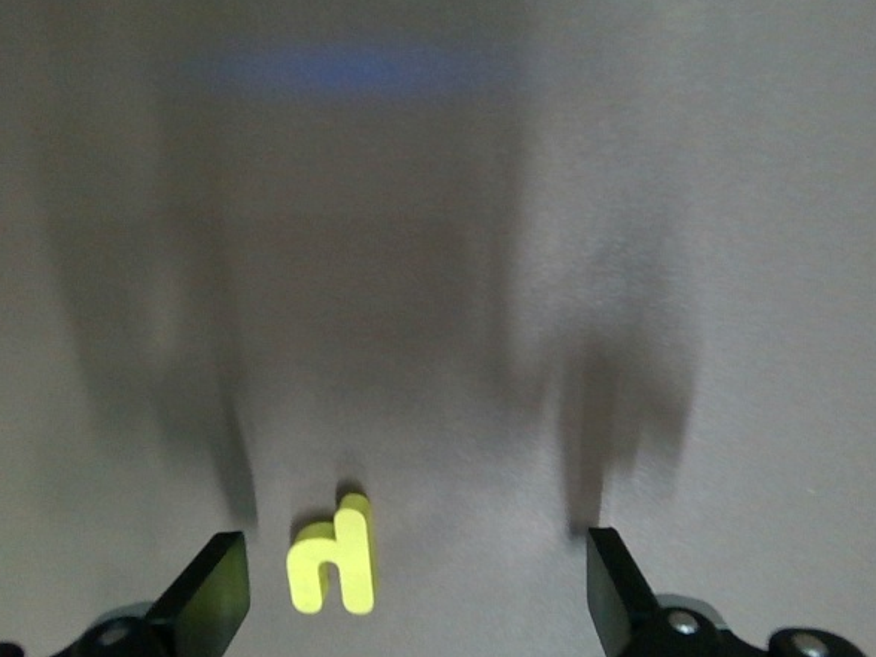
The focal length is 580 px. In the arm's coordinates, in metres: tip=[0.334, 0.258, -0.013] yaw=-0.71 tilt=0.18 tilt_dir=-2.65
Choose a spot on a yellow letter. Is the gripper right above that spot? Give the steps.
Yellow letter: at (341, 541)
Where the gripper would land: (418, 536)
Offset right in the image ≈ -0.019 m
Offset up in the image ≈ 0.006 m
Image right, in the arm's axes = (cos(yaw), sin(yaw)) = (cos(-0.71), sin(-0.71)) = (0.758, -0.652)
Image up, in the arm's axes = (-sin(yaw), cos(yaw)) = (0.652, 0.758)
Move = offset right * image right + offset up * image up = -0.019 * (0.758, -0.652) + 0.006 * (0.652, 0.758) = (-0.010, 0.017) m
Goal = tip + move = (0.334, 0.258) + (-0.010, 0.017) = (0.324, 0.275) m
Distance to move = sqrt((-0.010)^2 + 0.017^2) = 0.01972 m
Lined up (within 0.02 m)? 0.01972 < 0.02, so yes
